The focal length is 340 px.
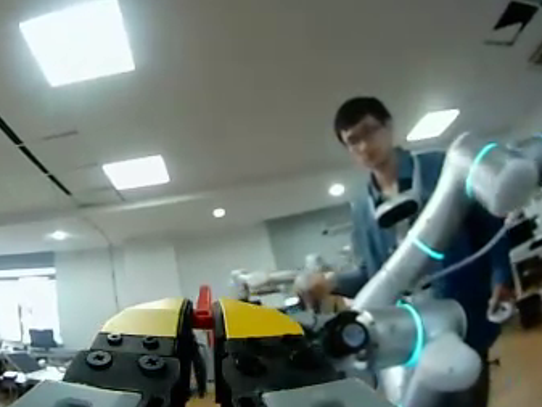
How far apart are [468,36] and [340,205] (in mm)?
3618

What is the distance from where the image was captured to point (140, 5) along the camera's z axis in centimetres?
149.6

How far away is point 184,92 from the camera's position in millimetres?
2325

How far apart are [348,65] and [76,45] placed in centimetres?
202.8

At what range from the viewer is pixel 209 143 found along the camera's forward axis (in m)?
3.132

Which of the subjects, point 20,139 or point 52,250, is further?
point 52,250

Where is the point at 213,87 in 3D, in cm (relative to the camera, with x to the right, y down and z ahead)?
(-41.5, -85.1, 237.9)

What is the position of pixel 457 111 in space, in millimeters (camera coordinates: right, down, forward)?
(2645, -1134, 4111)

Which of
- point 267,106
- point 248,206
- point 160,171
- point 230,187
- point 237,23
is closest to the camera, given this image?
point 237,23

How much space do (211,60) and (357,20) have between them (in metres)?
1.077

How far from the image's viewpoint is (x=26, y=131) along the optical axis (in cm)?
210.7

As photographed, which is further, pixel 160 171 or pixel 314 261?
pixel 160 171

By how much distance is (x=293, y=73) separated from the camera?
2.487 m

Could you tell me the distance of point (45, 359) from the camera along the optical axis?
380.8 cm

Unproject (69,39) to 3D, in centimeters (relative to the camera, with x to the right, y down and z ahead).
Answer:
(-108.1, -88.5, 146.4)

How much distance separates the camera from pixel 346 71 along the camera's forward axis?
2639mm

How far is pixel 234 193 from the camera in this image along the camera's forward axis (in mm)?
4290

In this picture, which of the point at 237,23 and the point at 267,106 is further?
the point at 267,106

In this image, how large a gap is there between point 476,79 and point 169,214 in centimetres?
429.8

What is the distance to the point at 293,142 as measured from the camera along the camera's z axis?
359.9cm

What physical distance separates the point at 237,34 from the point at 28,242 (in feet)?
14.136

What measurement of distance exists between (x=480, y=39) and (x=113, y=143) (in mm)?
3644

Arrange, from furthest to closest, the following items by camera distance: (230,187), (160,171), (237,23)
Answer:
(230,187), (160,171), (237,23)
